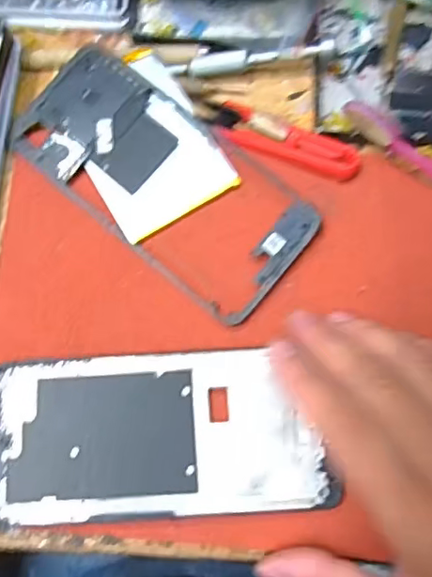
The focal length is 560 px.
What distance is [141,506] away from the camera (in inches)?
10.43

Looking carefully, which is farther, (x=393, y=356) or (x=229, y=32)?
(x=229, y=32)

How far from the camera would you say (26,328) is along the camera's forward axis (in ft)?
0.932

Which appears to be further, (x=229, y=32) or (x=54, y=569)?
(x=54, y=569)

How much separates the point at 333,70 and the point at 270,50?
0.042 meters

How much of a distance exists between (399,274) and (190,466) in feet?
0.467

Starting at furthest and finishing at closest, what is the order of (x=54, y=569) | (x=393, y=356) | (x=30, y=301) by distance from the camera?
(x=54, y=569), (x=30, y=301), (x=393, y=356)

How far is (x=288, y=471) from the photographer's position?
0.893 feet

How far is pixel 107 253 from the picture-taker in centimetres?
29.2

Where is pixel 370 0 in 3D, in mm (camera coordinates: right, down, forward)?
(92, -172, 330)

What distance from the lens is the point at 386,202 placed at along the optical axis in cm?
30.2

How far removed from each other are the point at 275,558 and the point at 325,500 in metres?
0.034

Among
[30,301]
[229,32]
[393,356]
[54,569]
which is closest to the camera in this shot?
[393,356]

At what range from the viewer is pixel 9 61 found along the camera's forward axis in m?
0.306

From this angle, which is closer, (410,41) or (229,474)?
(229,474)

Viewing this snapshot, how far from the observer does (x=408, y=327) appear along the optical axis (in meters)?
0.289

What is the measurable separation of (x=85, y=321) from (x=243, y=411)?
0.091 metres

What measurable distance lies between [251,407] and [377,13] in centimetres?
23.9

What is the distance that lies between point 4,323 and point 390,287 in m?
0.199

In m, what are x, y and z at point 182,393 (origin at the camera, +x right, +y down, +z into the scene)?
(-0.016, 0.051, 0.275)

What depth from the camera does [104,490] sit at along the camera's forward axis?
10.46 inches

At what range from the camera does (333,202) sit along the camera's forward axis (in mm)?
304

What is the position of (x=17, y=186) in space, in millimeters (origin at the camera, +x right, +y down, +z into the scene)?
(-109, -56, 299)
